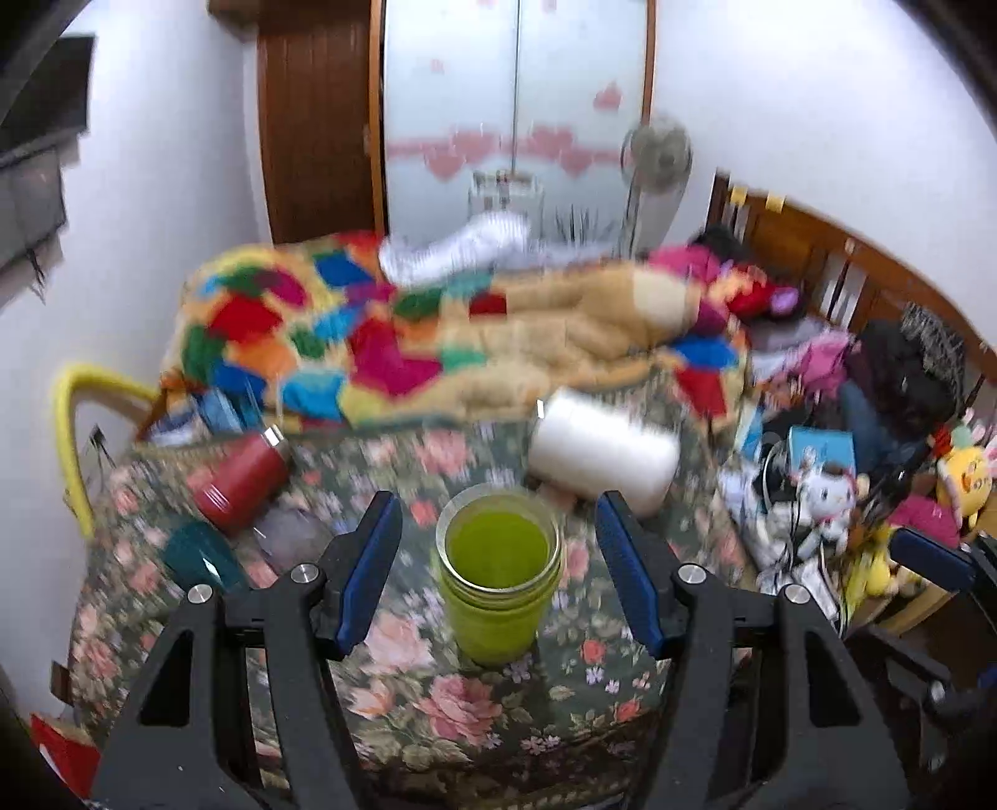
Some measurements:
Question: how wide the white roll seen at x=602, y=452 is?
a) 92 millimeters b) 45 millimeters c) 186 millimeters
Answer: a

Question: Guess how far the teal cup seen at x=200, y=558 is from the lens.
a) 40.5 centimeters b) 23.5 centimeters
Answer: b

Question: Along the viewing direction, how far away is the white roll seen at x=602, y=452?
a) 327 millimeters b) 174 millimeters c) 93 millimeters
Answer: a

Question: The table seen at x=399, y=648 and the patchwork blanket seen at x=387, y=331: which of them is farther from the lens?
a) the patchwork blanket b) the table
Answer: a

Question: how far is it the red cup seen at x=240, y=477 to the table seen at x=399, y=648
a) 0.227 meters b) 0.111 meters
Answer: a

